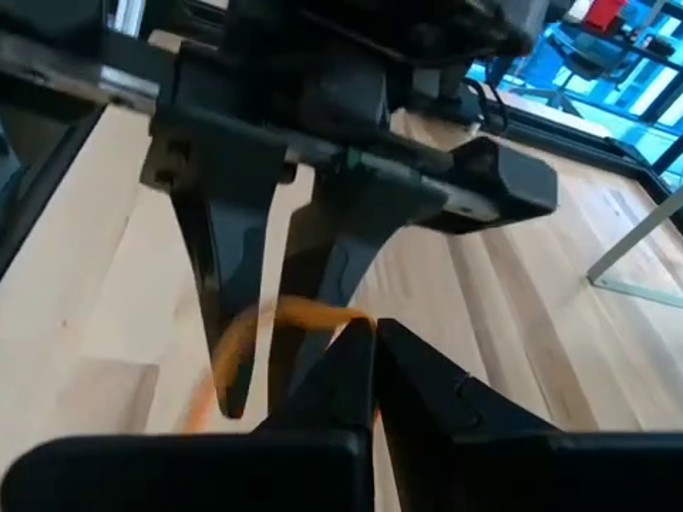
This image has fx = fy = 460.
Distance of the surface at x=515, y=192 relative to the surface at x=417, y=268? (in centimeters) About 24.2 cm
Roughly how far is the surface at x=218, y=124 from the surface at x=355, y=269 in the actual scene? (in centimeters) About 5.6 cm
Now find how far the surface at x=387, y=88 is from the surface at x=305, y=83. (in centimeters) About 2.7 cm
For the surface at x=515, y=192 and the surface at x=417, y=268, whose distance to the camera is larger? The surface at x=417, y=268
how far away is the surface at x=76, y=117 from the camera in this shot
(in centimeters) About 13.4 cm
